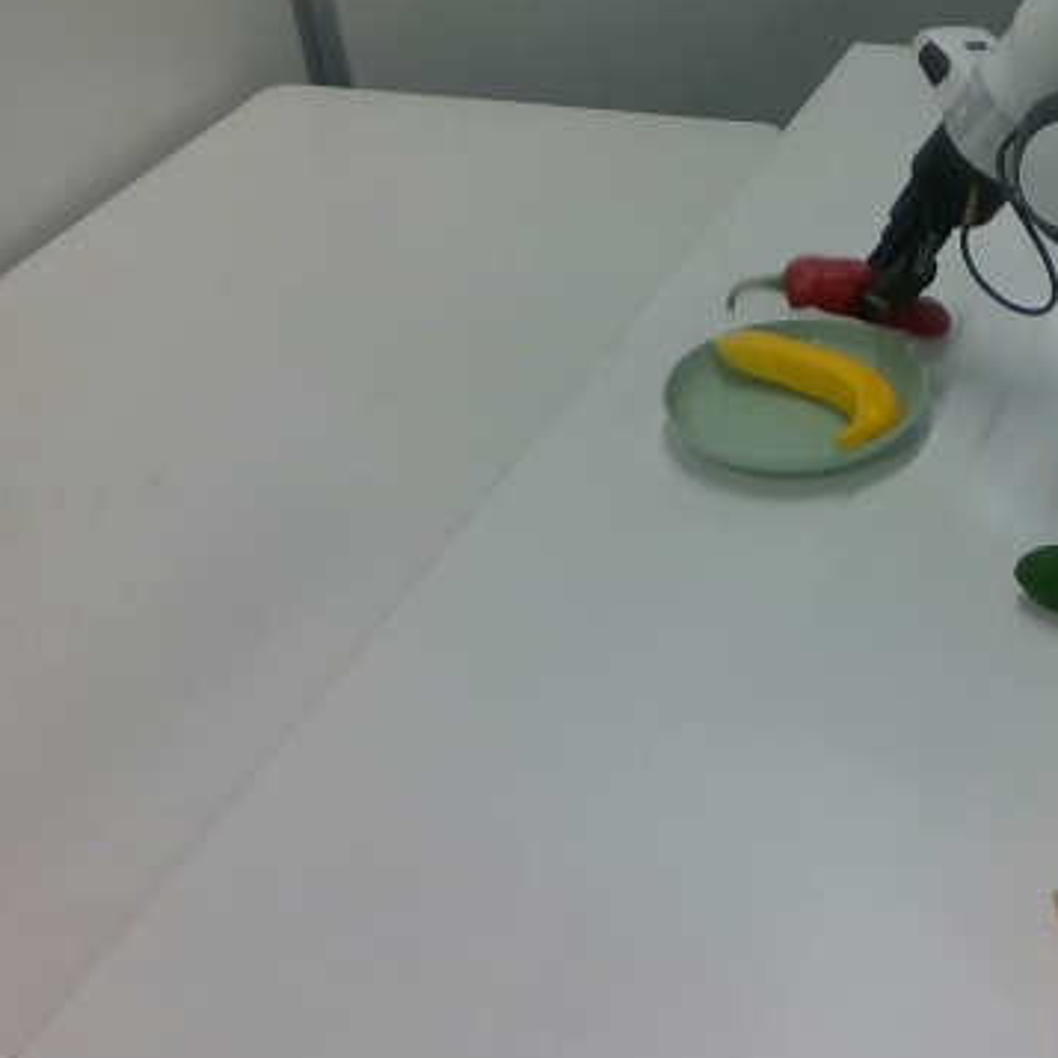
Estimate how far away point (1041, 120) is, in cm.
112.5
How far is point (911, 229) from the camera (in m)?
1.336
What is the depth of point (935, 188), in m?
1.294
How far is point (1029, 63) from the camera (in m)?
1.199
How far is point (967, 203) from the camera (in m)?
1.292
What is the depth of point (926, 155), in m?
1.297
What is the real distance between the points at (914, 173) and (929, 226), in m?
0.040
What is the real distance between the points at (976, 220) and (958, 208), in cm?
2.0
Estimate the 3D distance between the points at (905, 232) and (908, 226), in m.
0.005
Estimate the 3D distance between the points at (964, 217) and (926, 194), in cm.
3.3
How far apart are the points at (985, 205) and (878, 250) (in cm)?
13.7
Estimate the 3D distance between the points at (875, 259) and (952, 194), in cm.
14.2
